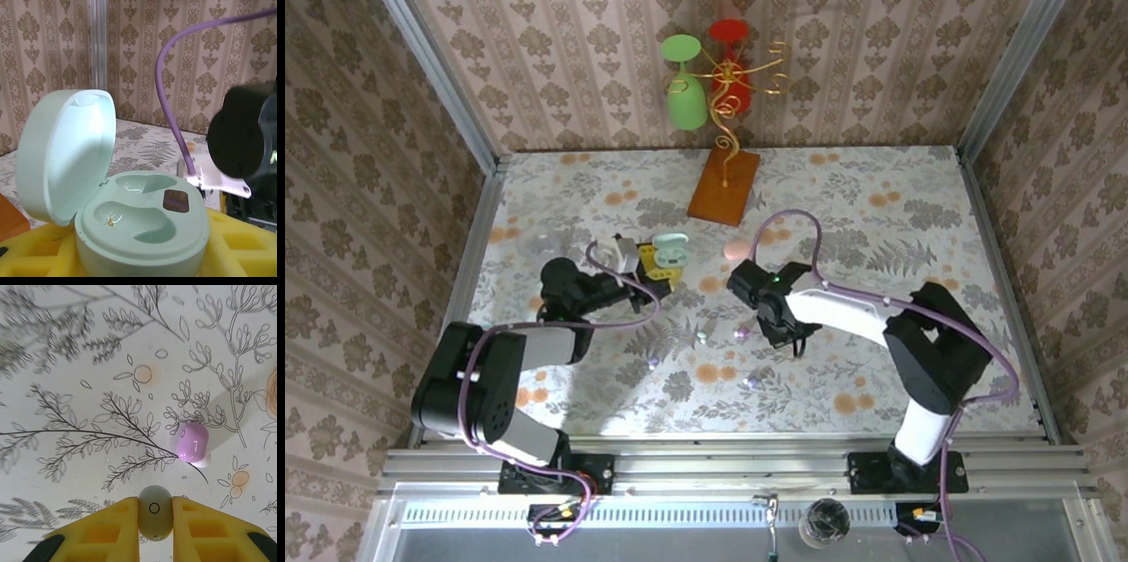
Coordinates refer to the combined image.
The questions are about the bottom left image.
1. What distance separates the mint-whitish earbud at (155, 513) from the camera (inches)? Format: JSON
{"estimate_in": 3.4}
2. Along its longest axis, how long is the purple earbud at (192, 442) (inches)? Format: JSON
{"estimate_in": 0.9}
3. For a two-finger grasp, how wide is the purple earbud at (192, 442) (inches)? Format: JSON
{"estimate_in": 0.6}
